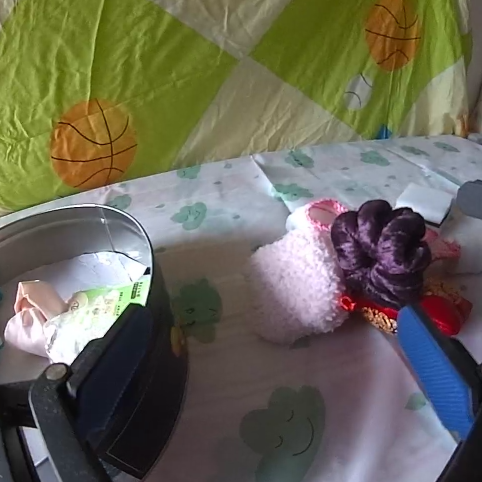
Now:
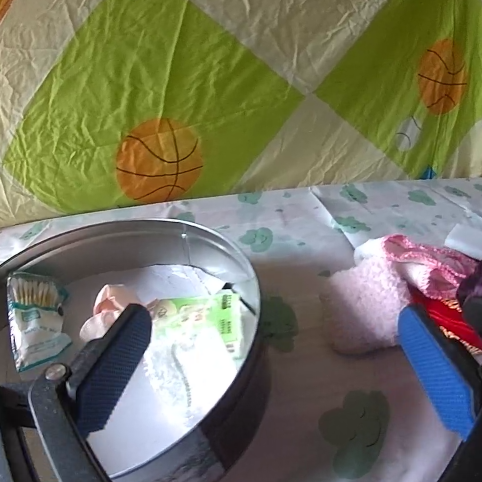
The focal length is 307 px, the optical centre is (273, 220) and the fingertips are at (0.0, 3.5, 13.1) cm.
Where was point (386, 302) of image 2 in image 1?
[312, 280]
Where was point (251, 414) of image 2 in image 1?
[160, 417]
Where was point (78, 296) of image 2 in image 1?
[10, 296]
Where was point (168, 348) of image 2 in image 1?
[70, 345]
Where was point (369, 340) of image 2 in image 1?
[295, 326]
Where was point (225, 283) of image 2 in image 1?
[146, 268]
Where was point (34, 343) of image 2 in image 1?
out of view
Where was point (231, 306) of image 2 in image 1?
[140, 295]
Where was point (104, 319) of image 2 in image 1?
[23, 318]
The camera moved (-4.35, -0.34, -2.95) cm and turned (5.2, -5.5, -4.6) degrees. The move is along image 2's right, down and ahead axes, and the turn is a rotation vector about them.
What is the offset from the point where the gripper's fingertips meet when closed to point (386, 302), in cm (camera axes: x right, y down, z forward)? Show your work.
In image 1: (312, 280)
Lens distortion: too large to triangulate
Depth ≈ 20.1 cm
Right of the camera ≈ 8.0 cm
Down from the camera ≈ 5.8 cm
Offset = (right, down, depth) - fingertips = (8.0, 5.8, 20.1) - (0.0, 3.5, 13.1) = (8.0, 2.3, 7.0) cm
Would closing now pinch that exact spot? no
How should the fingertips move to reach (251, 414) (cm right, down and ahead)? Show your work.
In image 1: (160, 417)
Lens distortion: too large to triangulate
Depth ≈ 14.6 cm
Right of the camera ≈ -1.2 cm
Down from the camera ≈ 10.8 cm
Offset = (right, down, depth) - fingertips = (-1.2, 10.8, 14.6) - (0.0, 3.5, 13.1) = (-1.2, 7.3, 1.5) cm
Would closing now pinch that exact spot? no
